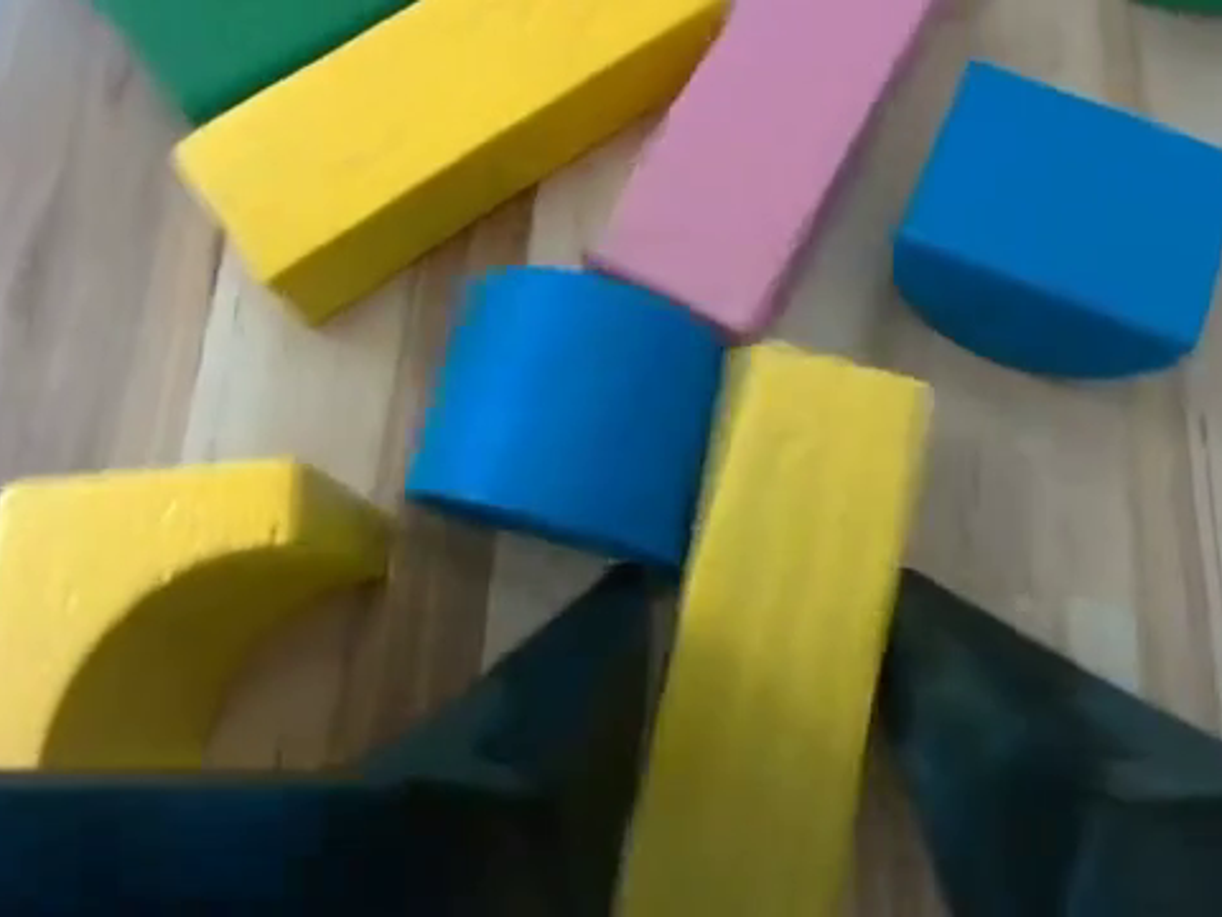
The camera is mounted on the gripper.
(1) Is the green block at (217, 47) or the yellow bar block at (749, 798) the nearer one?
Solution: yellow bar block
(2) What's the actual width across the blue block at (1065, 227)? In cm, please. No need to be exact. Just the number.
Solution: 3
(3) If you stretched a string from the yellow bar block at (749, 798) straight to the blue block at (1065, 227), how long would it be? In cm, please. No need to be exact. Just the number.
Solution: 7
